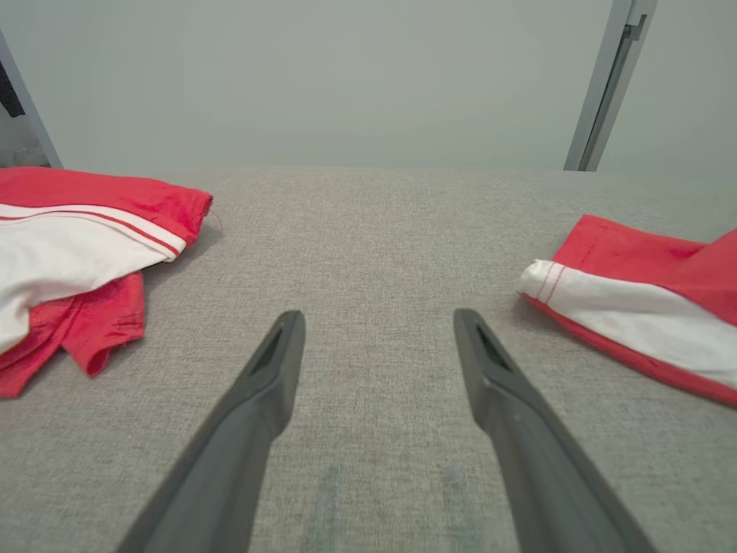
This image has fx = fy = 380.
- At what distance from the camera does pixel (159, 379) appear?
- About 0.185 m
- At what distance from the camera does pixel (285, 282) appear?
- About 0.237 m
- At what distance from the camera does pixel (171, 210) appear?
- About 0.264 m
